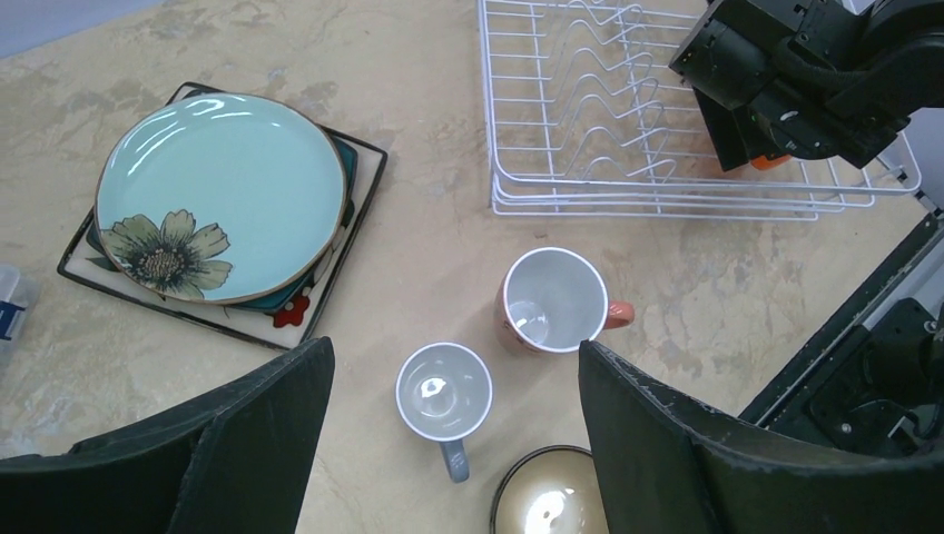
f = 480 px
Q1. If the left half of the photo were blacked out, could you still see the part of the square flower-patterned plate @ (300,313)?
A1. no

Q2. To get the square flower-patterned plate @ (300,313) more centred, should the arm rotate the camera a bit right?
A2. no

